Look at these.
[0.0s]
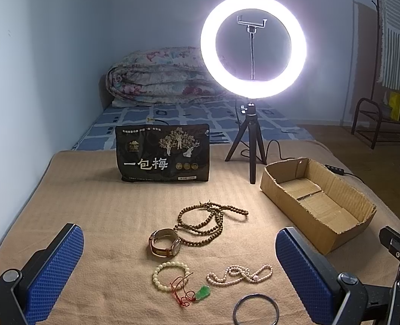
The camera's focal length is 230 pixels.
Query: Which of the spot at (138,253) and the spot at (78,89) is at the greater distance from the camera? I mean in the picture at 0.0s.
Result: spot at (78,89)
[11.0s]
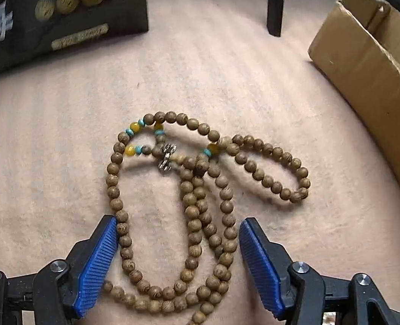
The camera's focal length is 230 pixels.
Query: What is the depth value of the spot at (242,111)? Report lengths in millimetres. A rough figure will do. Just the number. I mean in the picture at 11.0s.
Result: 141
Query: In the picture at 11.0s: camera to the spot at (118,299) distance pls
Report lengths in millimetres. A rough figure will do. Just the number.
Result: 94
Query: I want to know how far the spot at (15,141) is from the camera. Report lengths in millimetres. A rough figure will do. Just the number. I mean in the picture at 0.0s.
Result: 439
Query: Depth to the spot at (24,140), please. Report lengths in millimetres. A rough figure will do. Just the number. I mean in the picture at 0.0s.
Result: 485
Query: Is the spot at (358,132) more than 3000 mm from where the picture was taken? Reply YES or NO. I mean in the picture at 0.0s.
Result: NO
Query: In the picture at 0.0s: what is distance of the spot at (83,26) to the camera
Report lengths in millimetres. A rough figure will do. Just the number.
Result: 839
